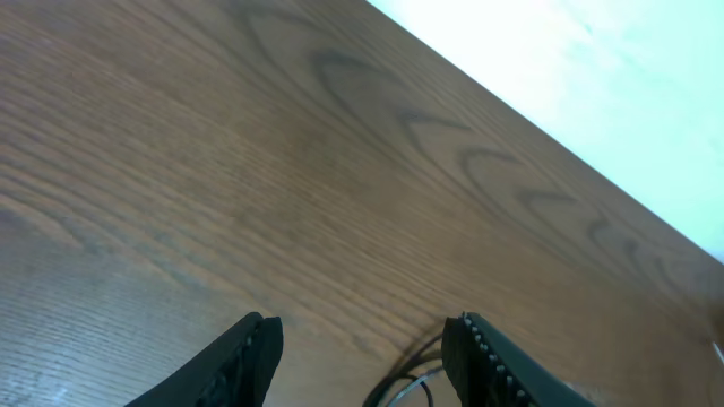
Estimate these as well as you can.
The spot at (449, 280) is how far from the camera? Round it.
Around 16 inches.

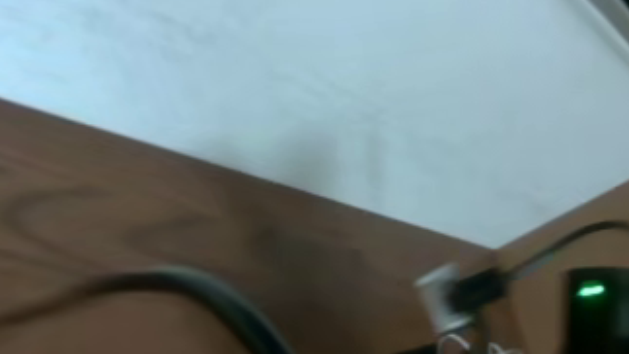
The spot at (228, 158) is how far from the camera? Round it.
Around 26 inches.

